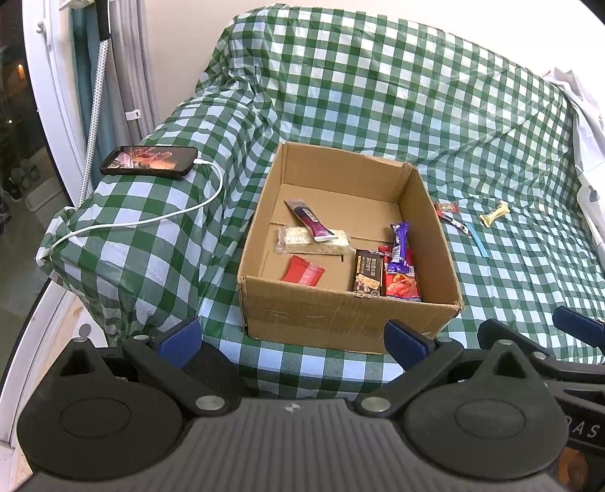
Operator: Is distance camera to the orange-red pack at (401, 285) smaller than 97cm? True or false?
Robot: true
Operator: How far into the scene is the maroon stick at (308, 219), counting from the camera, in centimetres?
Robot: roughly 46.0cm
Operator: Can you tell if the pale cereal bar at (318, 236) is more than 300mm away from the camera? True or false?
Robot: true
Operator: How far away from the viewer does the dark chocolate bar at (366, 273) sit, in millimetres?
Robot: roughly 417mm
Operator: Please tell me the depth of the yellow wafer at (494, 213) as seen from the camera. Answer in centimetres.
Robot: roughly 58.6cm
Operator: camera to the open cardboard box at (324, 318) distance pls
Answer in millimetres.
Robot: roughly 324mm
